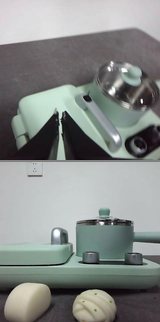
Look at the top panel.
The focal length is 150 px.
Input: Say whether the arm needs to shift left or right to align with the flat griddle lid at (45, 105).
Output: Left.
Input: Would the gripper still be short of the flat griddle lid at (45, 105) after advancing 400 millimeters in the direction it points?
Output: Nope.
